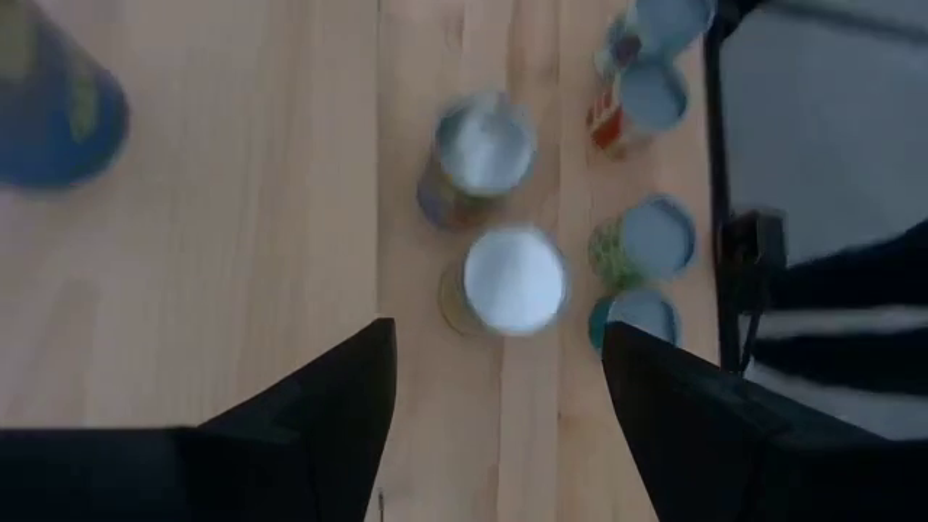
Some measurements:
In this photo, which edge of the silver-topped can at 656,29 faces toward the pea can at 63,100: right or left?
left
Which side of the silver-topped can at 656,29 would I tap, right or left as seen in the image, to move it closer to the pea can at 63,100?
right
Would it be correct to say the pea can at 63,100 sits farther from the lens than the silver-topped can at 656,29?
no
